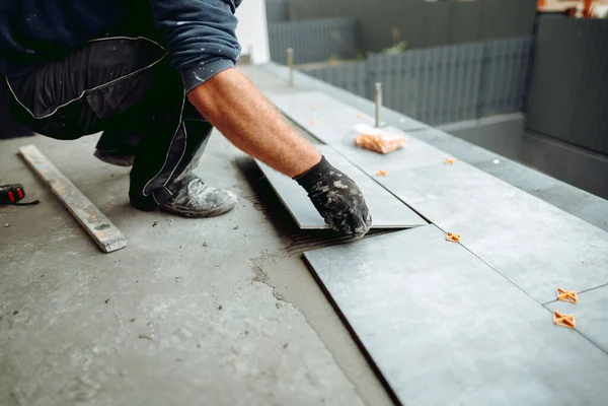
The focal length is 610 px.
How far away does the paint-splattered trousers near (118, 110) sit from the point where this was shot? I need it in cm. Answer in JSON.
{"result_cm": 149.9}

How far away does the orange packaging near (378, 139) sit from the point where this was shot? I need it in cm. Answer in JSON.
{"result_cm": 199.1}

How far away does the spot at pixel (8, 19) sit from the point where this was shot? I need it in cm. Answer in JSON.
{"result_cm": 134.7}

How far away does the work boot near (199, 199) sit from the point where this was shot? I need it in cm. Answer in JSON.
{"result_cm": 161.9}

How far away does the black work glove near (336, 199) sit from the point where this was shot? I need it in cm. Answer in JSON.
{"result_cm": 138.1}

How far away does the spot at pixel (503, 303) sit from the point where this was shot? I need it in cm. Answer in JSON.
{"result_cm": 123.9}

